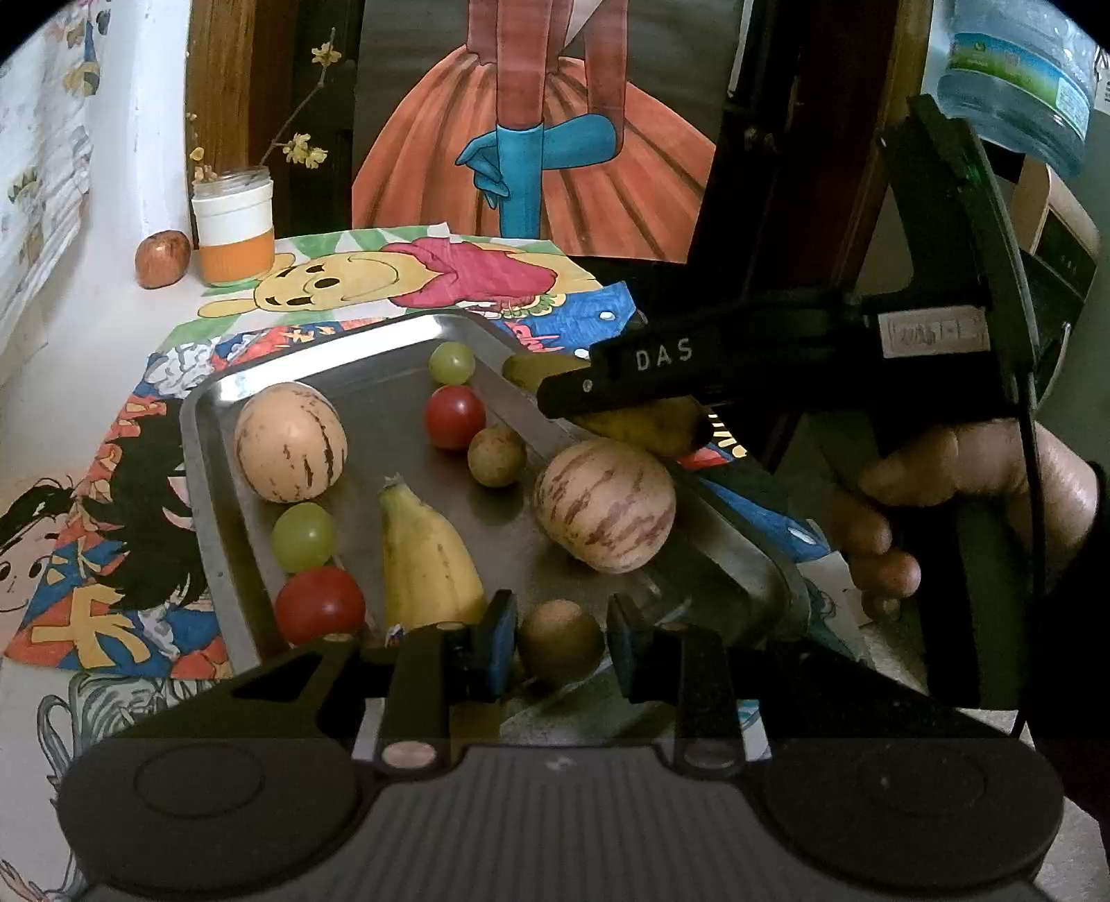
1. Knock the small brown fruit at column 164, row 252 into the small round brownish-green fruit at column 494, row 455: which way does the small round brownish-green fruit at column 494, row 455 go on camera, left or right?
Right
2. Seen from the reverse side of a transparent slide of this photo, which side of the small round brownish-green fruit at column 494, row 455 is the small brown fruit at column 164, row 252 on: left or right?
Right
